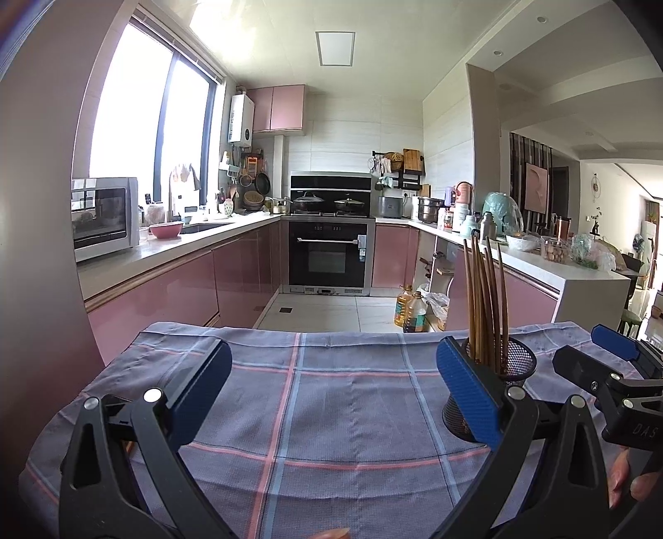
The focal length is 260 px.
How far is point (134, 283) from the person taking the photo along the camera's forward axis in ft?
1.798

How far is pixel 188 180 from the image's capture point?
1281mm

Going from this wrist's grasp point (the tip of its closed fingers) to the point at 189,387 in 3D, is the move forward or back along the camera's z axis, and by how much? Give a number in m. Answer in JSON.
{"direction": "back", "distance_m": 0.060}

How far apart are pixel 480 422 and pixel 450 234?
5.001 feet

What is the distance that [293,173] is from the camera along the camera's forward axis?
271.5 cm

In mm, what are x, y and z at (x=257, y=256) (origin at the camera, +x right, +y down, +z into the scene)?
(-560, -87, 1810)

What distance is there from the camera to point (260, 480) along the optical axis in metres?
0.162

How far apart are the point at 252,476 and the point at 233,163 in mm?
2641

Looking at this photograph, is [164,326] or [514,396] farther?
[164,326]

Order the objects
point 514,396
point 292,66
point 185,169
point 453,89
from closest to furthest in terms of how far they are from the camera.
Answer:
1. point 514,396
2. point 185,169
3. point 453,89
4. point 292,66

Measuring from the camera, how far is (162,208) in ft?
4.007

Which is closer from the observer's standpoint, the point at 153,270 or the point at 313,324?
the point at 153,270

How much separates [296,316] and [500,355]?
1.955 metres

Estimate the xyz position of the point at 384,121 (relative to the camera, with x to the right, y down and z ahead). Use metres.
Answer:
(0.597, -1.738, 2.624)

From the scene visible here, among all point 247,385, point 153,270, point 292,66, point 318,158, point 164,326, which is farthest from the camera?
point 318,158

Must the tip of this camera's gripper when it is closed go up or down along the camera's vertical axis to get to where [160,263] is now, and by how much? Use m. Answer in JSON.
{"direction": "up", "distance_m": 0.049}

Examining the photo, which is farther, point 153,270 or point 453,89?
point 453,89

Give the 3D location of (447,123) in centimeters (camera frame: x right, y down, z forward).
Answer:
(106.6, -135.6, 193.9)

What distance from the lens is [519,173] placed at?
2743mm

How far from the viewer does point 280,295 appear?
2518 millimetres

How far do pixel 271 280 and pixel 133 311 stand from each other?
5.500 feet

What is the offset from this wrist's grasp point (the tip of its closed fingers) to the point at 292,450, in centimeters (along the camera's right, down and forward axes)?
(-4.0, 14.5, 7.2)

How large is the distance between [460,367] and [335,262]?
241.1cm

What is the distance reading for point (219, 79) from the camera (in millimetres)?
1779

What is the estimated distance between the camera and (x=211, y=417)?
0.228 metres

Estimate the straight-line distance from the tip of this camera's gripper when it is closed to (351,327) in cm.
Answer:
188.1

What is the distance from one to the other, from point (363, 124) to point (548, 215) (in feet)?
10.036
